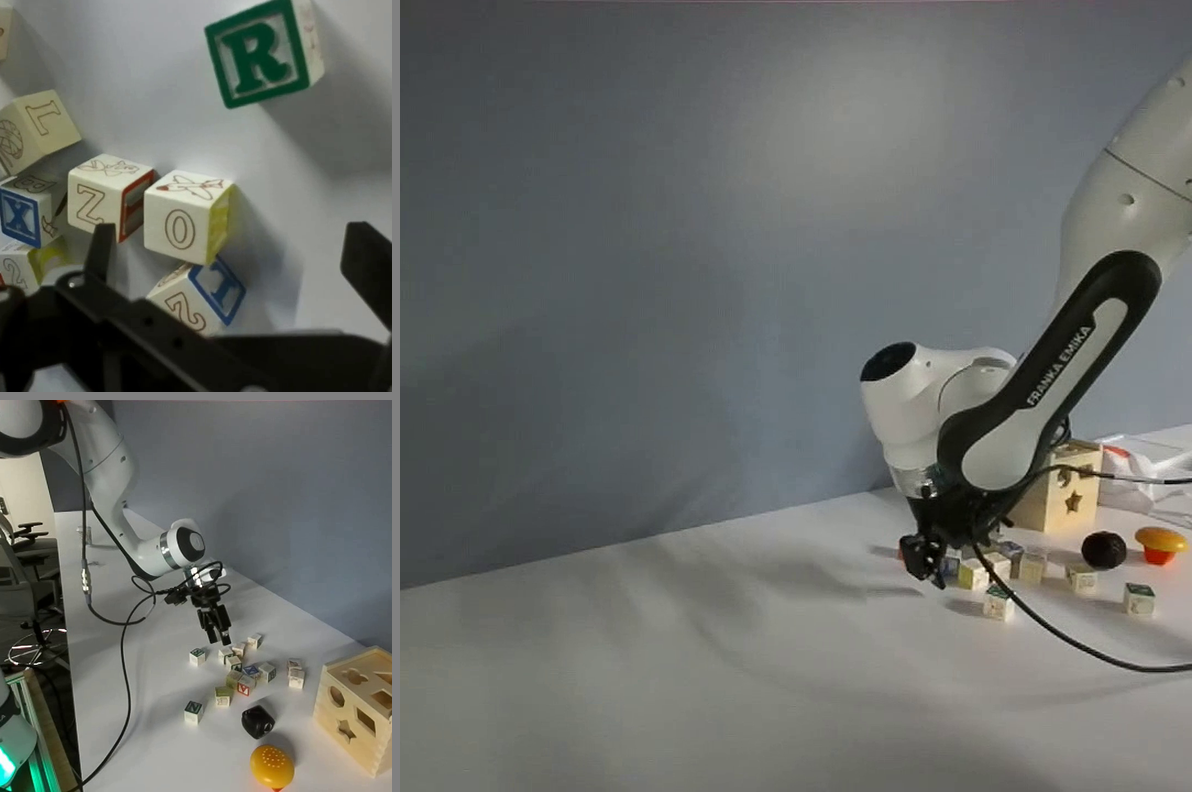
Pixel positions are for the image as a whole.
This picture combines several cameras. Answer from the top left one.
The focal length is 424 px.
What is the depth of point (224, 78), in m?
0.149
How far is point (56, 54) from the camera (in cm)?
22.1
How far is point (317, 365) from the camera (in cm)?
8.7
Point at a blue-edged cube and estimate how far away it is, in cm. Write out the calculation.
Position in the image: (204, 297)
Opposite edges: (173, 272), (235, 314)
Span in the image = sqrt((235 - 173)**2 + (314 - 272)**2) = 75 px
Real span ~ 3.4 cm
Distance from the camera = focal length * real span / span in the image = 424 * 3.4 / 75 = 19.2 cm
